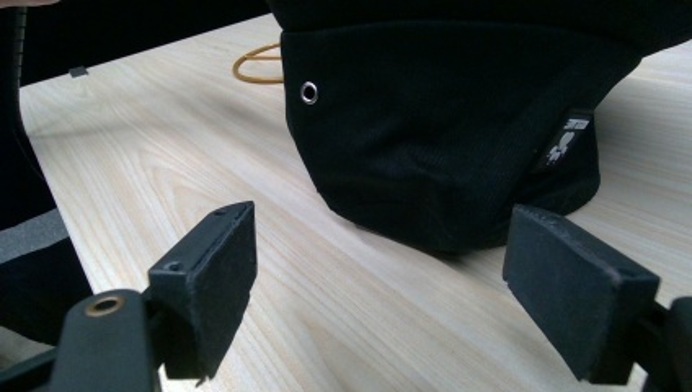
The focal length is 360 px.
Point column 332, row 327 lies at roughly 154 millimetres from the camera.
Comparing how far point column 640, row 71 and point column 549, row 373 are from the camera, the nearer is point column 549, row 373.
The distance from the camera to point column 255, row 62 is 461 millimetres.
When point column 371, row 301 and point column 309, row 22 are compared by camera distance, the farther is point column 371, row 301.
